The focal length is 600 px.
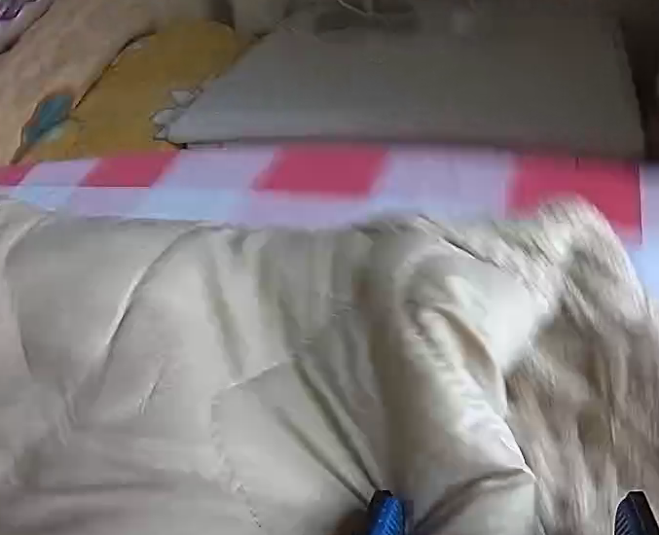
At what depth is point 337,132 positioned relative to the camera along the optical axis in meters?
0.625

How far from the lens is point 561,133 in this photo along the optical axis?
1.872 feet

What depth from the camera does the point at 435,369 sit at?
0.387 ft

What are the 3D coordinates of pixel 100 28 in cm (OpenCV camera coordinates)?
(-39.6, -39.1, 88.5)

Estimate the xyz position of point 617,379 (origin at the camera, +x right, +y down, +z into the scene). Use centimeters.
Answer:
(6.7, 2.6, 12.8)

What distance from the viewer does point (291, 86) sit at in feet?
2.386

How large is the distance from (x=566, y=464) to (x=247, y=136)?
0.583 metres

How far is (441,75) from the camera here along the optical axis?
0.688 meters

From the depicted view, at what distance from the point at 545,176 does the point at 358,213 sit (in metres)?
0.089

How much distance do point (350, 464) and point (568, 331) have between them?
62 millimetres

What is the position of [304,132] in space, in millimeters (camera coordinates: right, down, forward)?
(-32, -143, 637)

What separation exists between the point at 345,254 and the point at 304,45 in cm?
75.0

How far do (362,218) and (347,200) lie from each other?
16 mm

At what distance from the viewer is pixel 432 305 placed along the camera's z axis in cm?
12.6

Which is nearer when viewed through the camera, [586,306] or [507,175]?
[586,306]

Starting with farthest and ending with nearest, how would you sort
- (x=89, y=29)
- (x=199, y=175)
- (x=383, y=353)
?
1. (x=89, y=29)
2. (x=199, y=175)
3. (x=383, y=353)

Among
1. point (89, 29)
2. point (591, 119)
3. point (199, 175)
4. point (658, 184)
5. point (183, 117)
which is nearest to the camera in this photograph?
point (658, 184)

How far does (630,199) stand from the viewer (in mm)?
246

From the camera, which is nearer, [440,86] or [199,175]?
[199,175]

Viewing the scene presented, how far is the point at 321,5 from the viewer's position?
915 mm

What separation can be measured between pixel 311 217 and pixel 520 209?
0.091 m

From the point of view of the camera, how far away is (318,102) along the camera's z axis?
26.83 inches

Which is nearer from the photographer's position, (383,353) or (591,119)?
(383,353)
